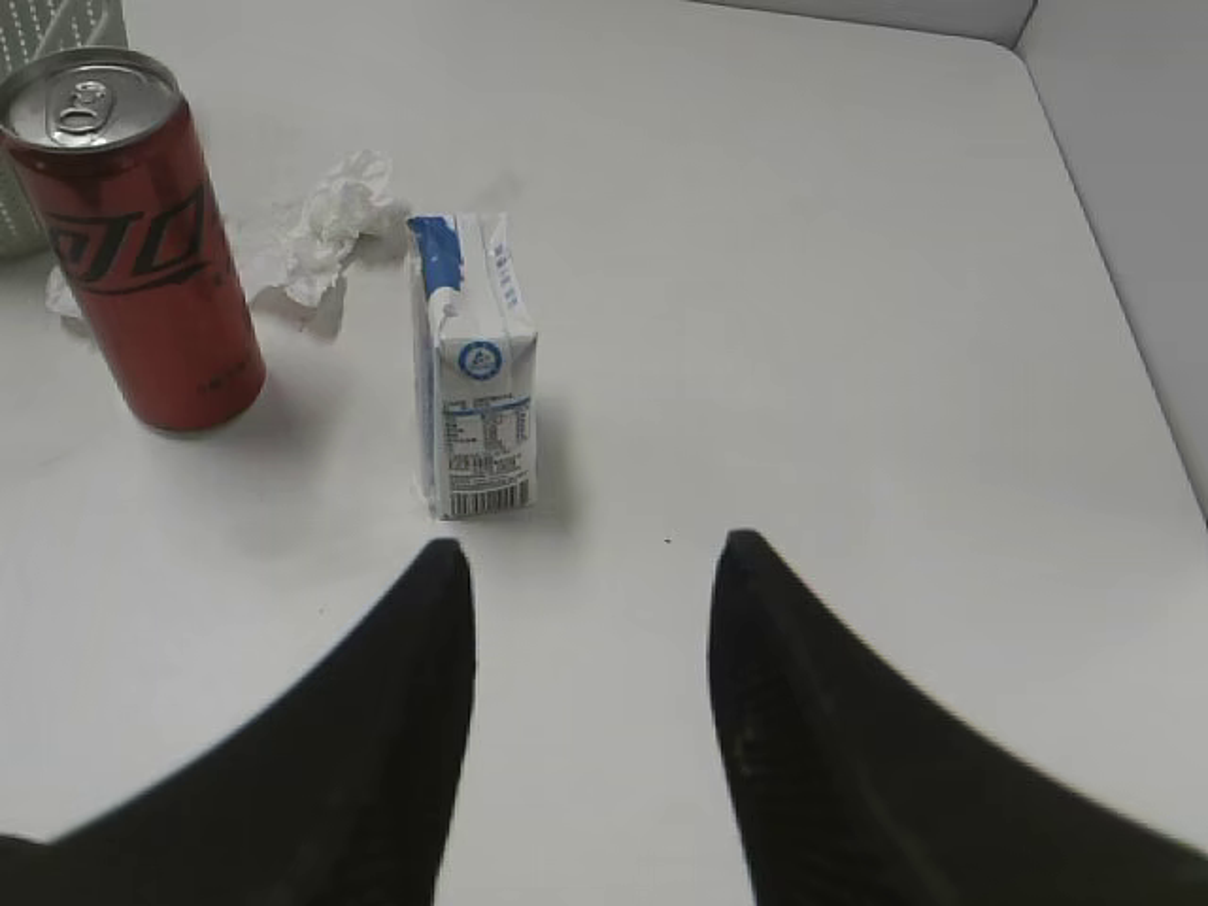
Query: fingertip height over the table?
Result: 20.6cm
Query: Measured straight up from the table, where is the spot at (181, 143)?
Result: 12.8cm
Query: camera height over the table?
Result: 31.7cm
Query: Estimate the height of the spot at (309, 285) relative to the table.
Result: 1.8cm
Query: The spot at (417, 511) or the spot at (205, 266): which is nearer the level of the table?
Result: The spot at (417, 511)
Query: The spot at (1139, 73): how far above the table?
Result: 6.5cm
